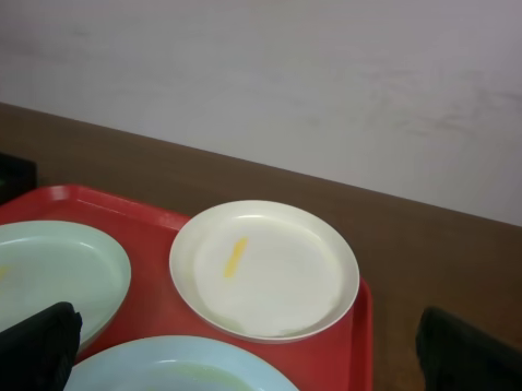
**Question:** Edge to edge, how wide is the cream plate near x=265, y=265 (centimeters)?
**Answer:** Roughly 18.5 cm.

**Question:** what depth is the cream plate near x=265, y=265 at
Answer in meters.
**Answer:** Roughly 0.376 m.

